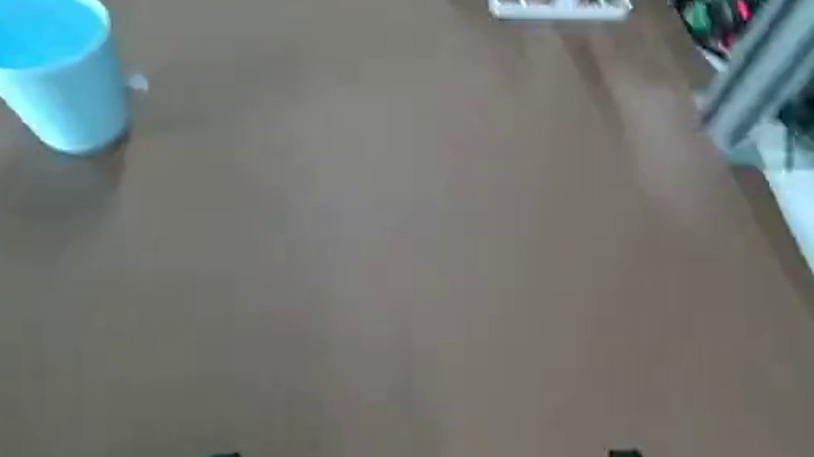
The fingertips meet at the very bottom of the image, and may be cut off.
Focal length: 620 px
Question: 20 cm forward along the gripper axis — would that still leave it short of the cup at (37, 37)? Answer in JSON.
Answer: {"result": true}

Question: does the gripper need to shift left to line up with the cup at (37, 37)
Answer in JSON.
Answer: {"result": true}

